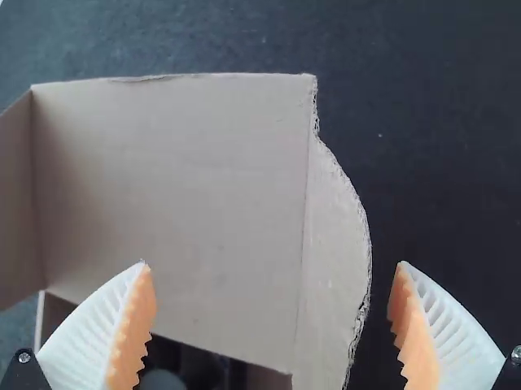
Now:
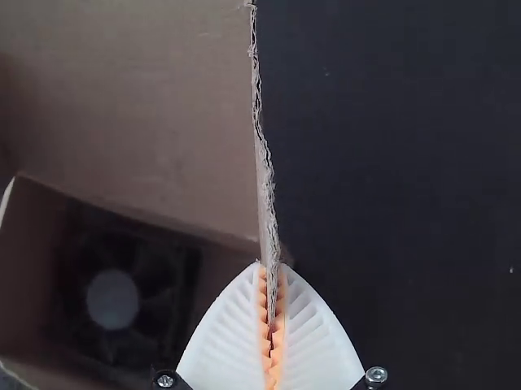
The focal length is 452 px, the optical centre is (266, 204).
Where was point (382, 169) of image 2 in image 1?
[438, 249]
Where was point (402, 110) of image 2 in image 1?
[462, 178]
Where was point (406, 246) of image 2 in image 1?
hidden
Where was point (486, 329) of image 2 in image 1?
out of view
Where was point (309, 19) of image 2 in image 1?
[358, 65]
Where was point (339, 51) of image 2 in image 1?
[392, 105]
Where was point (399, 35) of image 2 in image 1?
[458, 81]
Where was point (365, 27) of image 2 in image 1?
[421, 72]
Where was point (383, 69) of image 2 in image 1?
[441, 126]
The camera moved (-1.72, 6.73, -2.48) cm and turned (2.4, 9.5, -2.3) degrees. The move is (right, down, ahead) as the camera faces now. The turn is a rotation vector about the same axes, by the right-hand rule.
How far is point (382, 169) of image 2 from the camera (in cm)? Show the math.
Match in image 1: (438, 249)
Lens distortion: too large to triangulate
Depth ≈ 30.0 cm
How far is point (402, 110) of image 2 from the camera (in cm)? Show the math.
Match in image 1: (462, 178)
Lens distortion: too large to triangulate
Depth ≈ 30.9 cm
